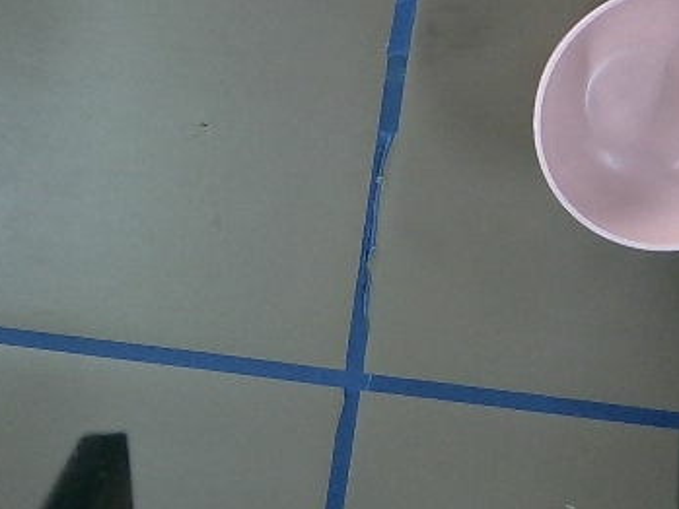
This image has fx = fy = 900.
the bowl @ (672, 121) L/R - Right.
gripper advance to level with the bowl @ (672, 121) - 29 cm.
